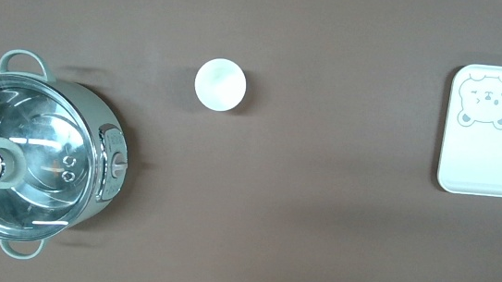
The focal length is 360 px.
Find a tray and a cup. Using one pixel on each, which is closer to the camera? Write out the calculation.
Tray: pixel (495, 154), depth: about 62.3 cm
Cup: pixel (220, 85), depth: about 55.8 cm
Depths: 55.8 < 62.3
Closer to the camera: cup
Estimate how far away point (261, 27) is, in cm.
60.4
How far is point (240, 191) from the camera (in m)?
0.646
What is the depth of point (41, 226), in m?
0.536
